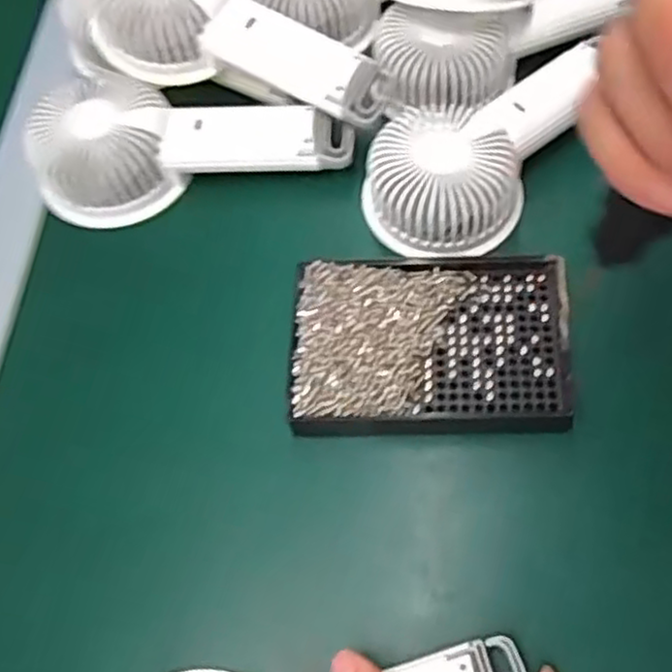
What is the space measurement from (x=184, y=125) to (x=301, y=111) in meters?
0.065

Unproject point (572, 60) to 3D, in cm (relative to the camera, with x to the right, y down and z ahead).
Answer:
(14.2, -16.3, 40.0)

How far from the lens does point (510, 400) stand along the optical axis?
33.3 centimetres

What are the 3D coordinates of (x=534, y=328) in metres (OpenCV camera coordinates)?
(0.104, -0.004, 0.348)

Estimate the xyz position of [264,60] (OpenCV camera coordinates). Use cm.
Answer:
(-3.6, -15.6, 40.7)

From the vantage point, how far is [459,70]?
0.409m

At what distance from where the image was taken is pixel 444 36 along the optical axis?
1.329 ft

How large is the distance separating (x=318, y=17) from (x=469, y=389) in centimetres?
25.0

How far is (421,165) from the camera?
0.368 metres

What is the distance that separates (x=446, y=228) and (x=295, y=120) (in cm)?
11.1

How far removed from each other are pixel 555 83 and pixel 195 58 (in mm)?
207

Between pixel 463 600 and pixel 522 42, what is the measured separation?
1.050 ft

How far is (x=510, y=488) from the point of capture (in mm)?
339

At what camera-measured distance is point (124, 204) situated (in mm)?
422

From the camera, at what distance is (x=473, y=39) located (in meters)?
0.406

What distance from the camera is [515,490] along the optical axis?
1.109 feet

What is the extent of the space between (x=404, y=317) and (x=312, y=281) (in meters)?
0.051

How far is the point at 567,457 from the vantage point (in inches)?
13.41
